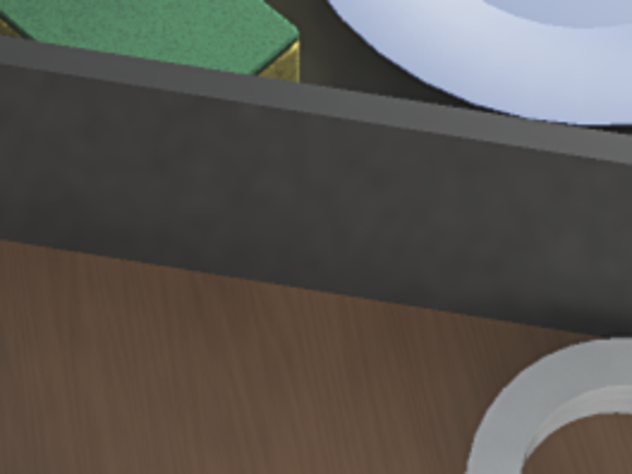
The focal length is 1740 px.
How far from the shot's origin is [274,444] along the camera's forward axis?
59.7cm

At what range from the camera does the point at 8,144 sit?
0.569m

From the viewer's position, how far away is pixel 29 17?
0.630 m

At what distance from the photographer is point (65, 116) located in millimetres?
546

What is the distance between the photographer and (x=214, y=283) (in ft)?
2.051

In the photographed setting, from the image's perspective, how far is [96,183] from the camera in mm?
581

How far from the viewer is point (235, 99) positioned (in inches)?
20.47

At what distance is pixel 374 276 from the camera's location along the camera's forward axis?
1.986 feet
